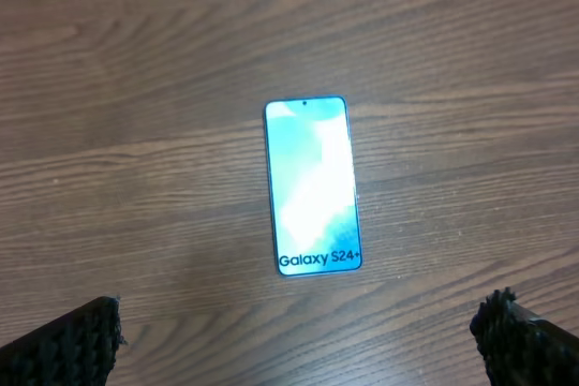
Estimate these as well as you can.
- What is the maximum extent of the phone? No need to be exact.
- Measured along its longest side, the phone is about 16 cm.
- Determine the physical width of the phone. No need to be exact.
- The phone has a width of 8 cm.
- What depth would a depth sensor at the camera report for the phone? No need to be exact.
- The depth of the phone is 31 cm.
